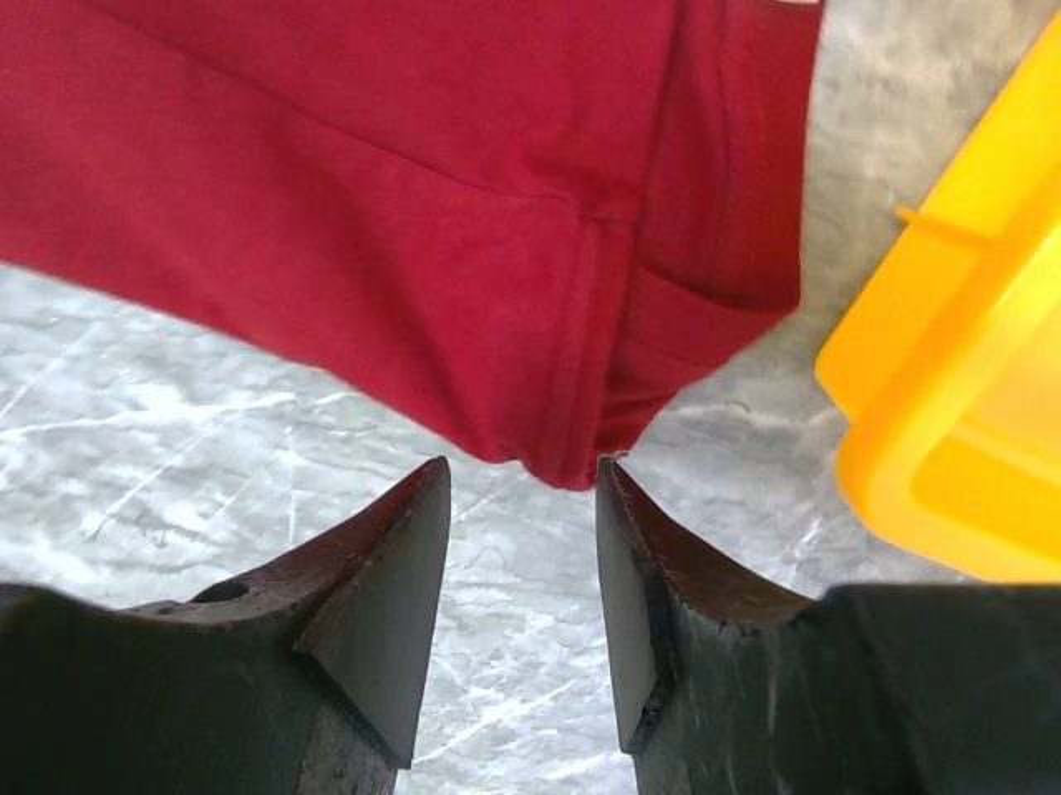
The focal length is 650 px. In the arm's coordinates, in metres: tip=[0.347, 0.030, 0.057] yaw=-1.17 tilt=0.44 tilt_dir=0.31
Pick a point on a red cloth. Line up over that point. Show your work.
Red cloth: at (514, 216)
Spot straight below the gripper: (520, 419)
Error right in the image ≈ 0.000 m
Error up in the image ≈ 0.052 m
Image right, in the arm's axes = (cos(yaw), sin(yaw)) = (cos(-1.17), sin(-1.17)) = (0.390, -0.921)
Image up, in the arm's axes = (-sin(yaw), cos(yaw)) = (0.921, 0.390)
Move = error right × image right + error up × image up = 0.000 × (0.390, -0.921) + 0.052 × (0.921, 0.390) = (0.048, 0.020) m
Target = tip + move = (0.347, 0.030) + (0.048, 0.020) = (0.395, 0.050) m
Distance to move = √(0.048² + 0.020²) = 0.052 m
Lined up already (within 0.02 m)? 0.052 ≥ 0.02, so no
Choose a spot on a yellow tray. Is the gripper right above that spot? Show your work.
Yellow tray: at (940, 365)
Spot straight below the gripper: (520, 419)
Error right in the image ≈ 0.083 m
Error up in the image ≈ 0.031 m
Image right, in the arm's axes = (cos(yaw), sin(yaw)) = (cos(-1.17), sin(-1.17)) = (0.390, -0.921)
Image up, in the arm's axes = (-sin(yaw), cos(yaw)) = (0.921, 0.390)
Move = error right × image right + error up × image up = 0.083 × (0.390, -0.921) + 0.031 × (0.921, 0.390) = (0.061, -0.064) m
Target = tip + move = (0.347, 0.030) + (0.061, -0.064) = (0.408, -0.034) m
Distance to move = √(0.061² + (-0.064)²) = 0.088 m
Lined up (within 0.02 m)? 0.088 ≥ 0.02, so no
